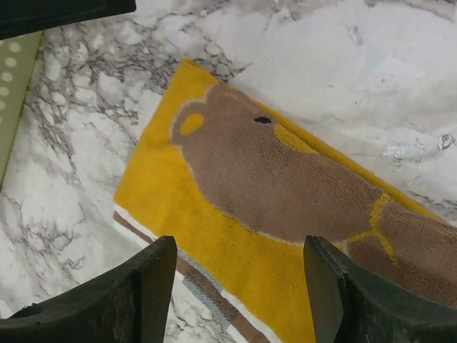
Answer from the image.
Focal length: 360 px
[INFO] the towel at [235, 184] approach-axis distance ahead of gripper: 5.7 cm.
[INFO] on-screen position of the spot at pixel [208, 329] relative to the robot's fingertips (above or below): Below.
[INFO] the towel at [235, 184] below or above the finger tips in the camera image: Above.
